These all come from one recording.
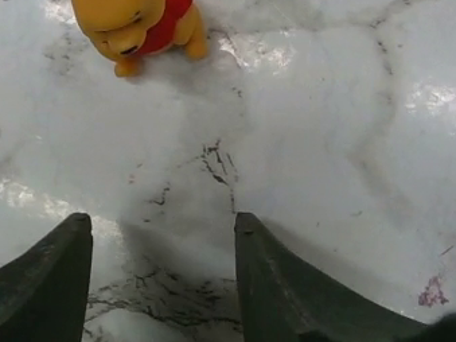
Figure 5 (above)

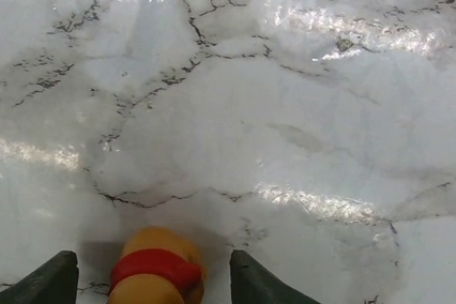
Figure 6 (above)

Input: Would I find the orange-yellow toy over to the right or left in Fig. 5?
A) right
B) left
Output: B)
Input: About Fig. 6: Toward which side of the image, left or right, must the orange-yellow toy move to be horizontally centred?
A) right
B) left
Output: A)
